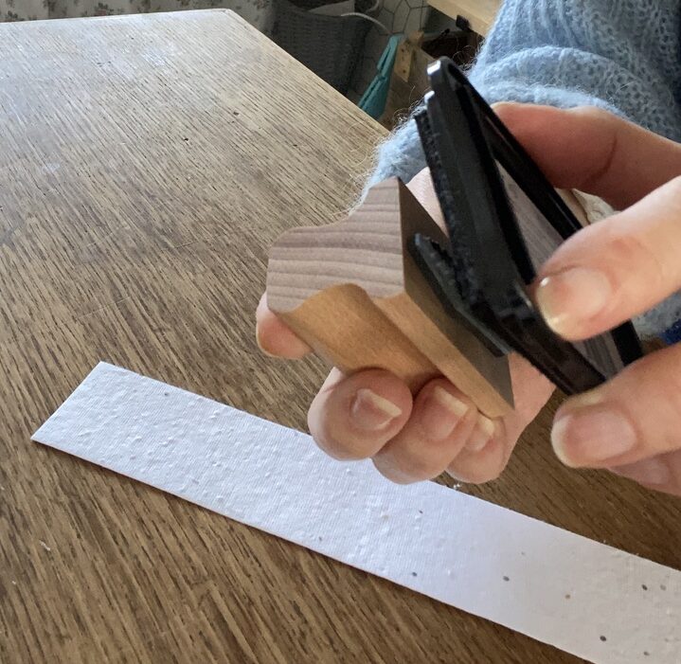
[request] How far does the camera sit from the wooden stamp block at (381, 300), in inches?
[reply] 8.9 inches
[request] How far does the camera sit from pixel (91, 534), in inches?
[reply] 11.8 inches
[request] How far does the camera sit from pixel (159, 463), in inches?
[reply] 12.6 inches
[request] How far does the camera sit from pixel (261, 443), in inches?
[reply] 13.0 inches
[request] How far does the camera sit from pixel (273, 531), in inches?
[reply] 12.1 inches
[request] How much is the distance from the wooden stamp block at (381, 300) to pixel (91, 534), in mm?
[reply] 125 millimeters
